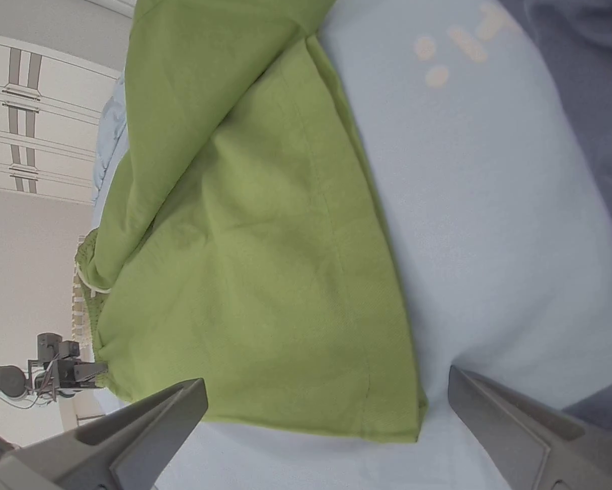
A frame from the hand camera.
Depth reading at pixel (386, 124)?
Approximately 10.3cm
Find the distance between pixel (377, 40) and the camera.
Approximately 11.1cm
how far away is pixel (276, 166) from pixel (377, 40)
Approximately 8.5cm
